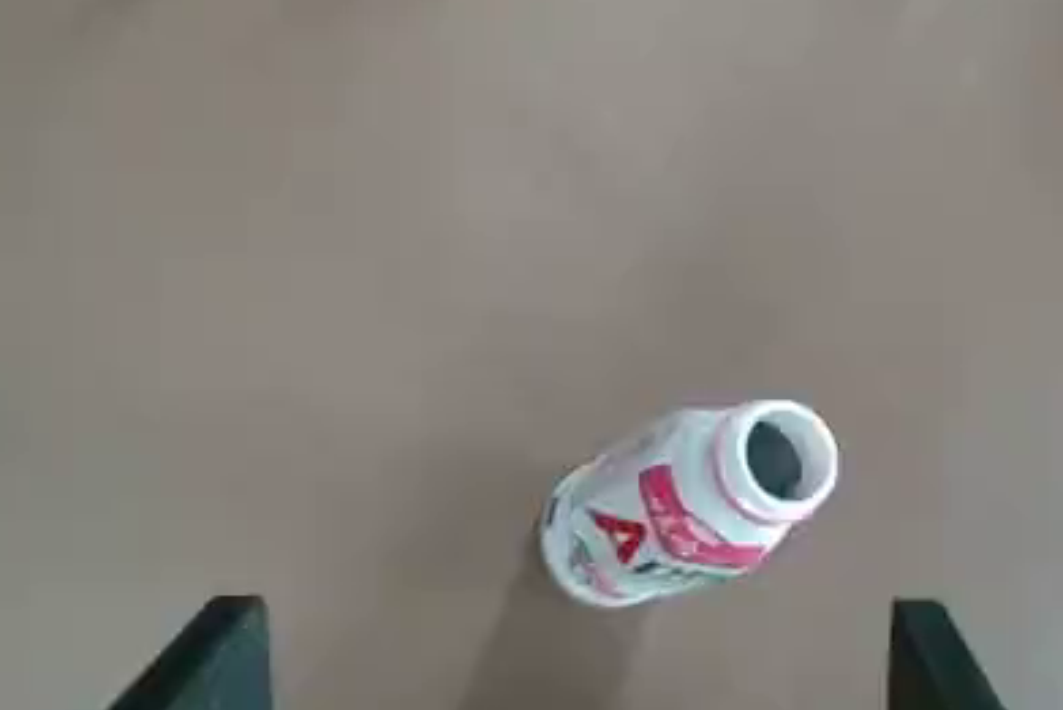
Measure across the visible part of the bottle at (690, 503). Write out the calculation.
Real span ≈ 6.2 cm
Edge pixels: (666, 414), (712, 582)
Span in the image = sqrt((712 - 666)^2 + (582 - 414)^2) = 174 px
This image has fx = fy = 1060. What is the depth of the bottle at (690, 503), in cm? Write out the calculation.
Depth = focal length * real span / span in the image = 1060 * 6.2 / 174 = 37.8 cm
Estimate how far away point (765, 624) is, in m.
0.516
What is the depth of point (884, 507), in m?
0.562
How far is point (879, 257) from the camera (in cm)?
62.0
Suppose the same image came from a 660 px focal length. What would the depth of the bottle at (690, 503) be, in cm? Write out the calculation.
Depth = focal length * real span / span in the image = 660 * 6.2 / 174 = 23.5 cm
